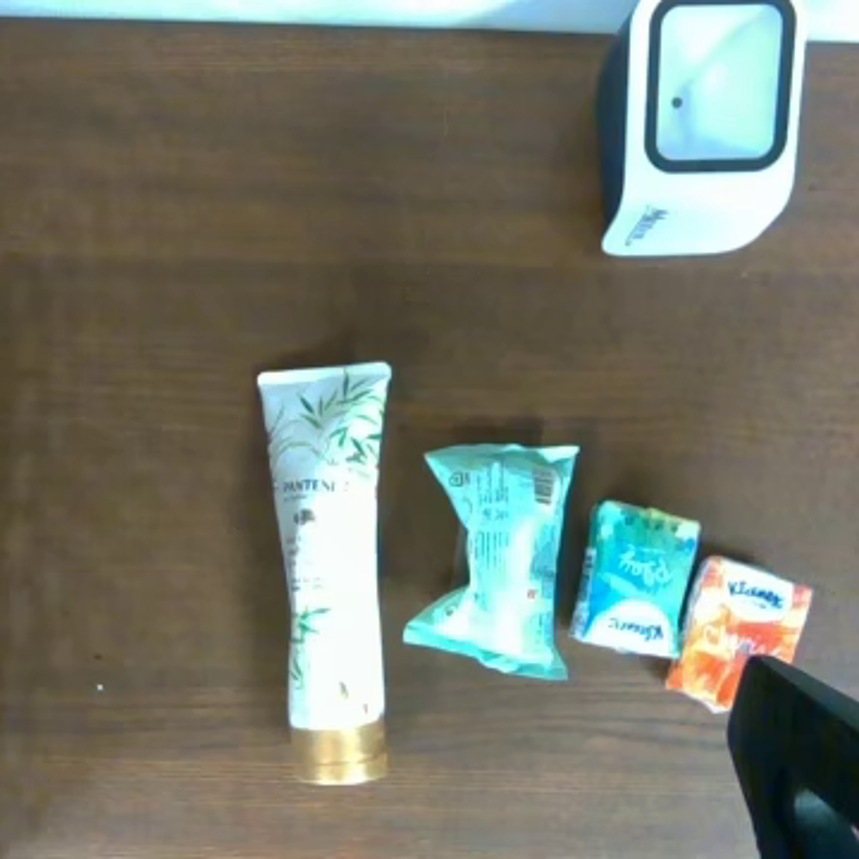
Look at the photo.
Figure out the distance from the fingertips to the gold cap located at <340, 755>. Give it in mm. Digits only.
308
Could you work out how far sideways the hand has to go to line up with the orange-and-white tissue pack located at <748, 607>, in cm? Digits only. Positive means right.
20.8
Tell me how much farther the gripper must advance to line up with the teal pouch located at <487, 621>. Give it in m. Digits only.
0.233
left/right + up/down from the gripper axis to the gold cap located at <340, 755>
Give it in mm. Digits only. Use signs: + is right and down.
(-7, 236)
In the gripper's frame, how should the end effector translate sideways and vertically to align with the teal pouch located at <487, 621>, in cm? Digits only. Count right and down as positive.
(6.6, 18.2)
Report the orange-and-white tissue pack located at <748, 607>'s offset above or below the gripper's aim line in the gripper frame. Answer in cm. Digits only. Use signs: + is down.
19.2
